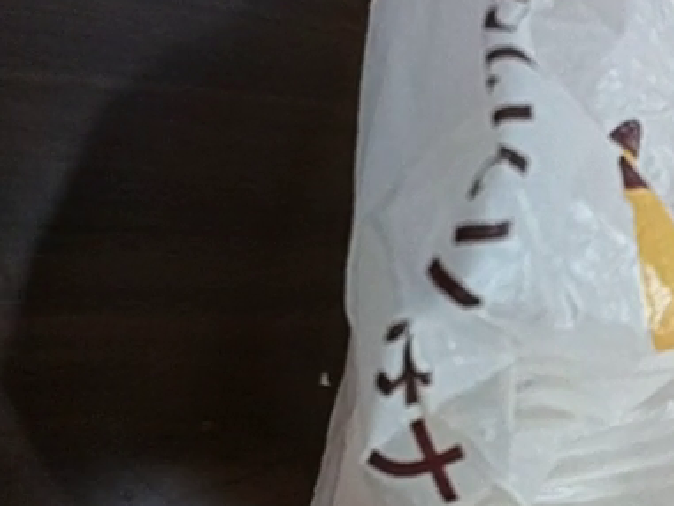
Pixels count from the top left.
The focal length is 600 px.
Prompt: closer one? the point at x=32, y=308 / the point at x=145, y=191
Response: The point at x=32, y=308

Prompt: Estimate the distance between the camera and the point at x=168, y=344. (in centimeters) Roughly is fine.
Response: Roughly 14 cm

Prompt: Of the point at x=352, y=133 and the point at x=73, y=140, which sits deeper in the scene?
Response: The point at x=352, y=133

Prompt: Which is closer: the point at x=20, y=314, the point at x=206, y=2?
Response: The point at x=20, y=314

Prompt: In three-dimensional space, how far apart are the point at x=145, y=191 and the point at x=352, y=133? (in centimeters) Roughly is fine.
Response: Roughly 7 cm

